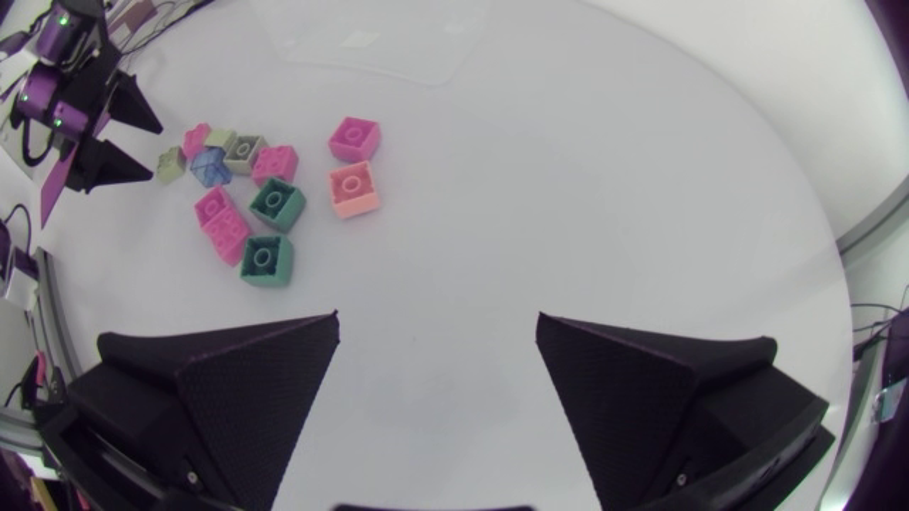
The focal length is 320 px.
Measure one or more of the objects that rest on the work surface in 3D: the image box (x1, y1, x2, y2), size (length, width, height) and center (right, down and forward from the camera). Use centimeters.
- teal toy brick: [240, 234, 294, 287], [3.6, 3.4, 2.2], [-13.0, 0.7, 20.0] cm
- pink toy brick: [203, 207, 251, 267], [4.0, 3.2, 2.2], [-17.1, -1.3, 20.7] cm
- teal toy brick: [250, 177, 307, 233], [3.9, 3.5, 2.2], [-13.4, -3.6, 21.8] cm
- pink toy brick: [330, 162, 381, 219], [3.7, 3.1, 2.0], [-7.3, -4.5, 22.5] cm
- pink toy brick: [328, 116, 381, 163], [3.6, 3.5, 2.2], [-7.9, -9.2, 24.3] cm

